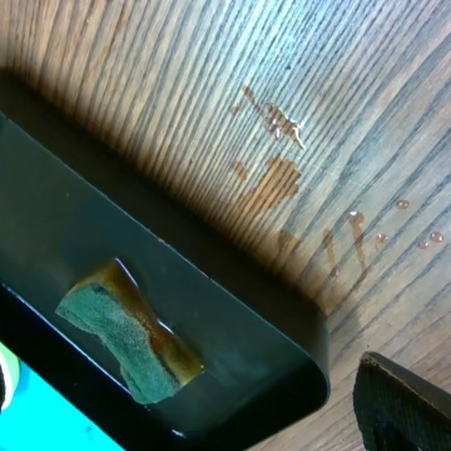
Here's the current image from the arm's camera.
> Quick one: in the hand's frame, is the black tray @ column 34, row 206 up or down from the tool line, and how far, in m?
Move the gripper 0.032 m down.
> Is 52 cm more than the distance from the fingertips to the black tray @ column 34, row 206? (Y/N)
Y.
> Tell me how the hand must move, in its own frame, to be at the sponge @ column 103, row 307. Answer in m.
The gripper should go 0.047 m to the left, 0.082 m down and 0.138 m forward.
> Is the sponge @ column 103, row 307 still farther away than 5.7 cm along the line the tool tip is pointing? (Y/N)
Y.
